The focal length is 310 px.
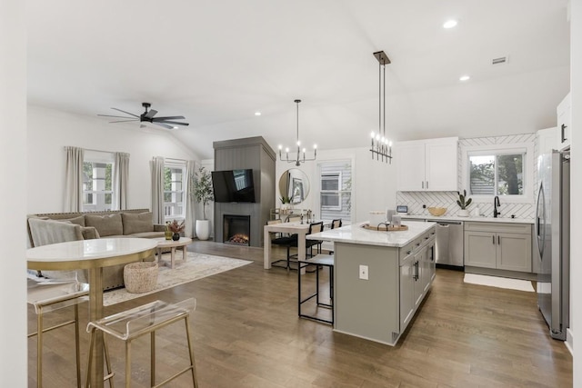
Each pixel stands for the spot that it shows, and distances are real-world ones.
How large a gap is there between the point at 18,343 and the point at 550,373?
131 inches

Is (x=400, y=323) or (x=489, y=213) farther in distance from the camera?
(x=489, y=213)

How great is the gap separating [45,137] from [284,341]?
643 centimetres

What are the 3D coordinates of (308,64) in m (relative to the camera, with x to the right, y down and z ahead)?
(0.23, -1.71, 4.10)

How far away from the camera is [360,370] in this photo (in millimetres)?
2418

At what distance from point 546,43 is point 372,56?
6.18 feet

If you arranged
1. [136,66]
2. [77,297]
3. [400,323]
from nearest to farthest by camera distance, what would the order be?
[77,297] < [400,323] < [136,66]

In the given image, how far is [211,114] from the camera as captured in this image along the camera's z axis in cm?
686

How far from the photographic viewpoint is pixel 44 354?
8.66 ft

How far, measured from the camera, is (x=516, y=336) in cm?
301

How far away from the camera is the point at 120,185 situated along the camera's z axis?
293 inches

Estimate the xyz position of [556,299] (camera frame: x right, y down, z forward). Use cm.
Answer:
(256, 102, 298)

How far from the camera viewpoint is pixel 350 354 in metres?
2.66

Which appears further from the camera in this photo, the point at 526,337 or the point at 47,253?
the point at 526,337

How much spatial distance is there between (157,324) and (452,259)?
5230 mm

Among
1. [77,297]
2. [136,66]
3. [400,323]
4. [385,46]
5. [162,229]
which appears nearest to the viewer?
[77,297]

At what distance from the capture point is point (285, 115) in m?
6.72

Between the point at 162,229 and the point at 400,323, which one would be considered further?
the point at 162,229

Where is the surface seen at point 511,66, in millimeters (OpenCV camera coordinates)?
(2929, -1691, 4117)

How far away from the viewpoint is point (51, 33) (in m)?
3.28

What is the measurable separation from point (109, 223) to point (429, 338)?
616 centimetres

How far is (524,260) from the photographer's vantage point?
493 centimetres

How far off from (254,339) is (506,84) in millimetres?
4930
